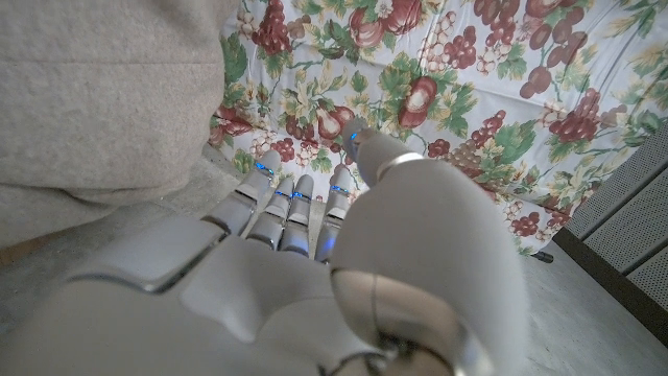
Guess how far the spot at <552, 121> is from the lens. Use centimetres. No need to be exact.
=> That's 45 centimeters.
From the viewpoint of this shot, is the spot at <561, 355> under 30 centimeters away? (Y/N)
=> N
Which one is closer up, the spot at <328, 50> or the spot at <185, 99>?
=> The spot at <185, 99>.
Is the gap between the camera and the spot at <236, 114> smaller than 30 centimeters? (Y/N)
=> N
How much distance lies between the spot at <498, 146> and the spot at <328, 50>, point to point? Use centimetres. No need to be exact.
=> Around 39 centimeters.
Which is farther from the spot the photo was taken from, the spot at <99, 92> or the spot at <498, 146>?
=> The farther one is the spot at <498, 146>.
what's the real distance the spot at <552, 121> to the spot at <236, 114>
Use centimetres. No need to be exact.
=> I get 66 centimeters.
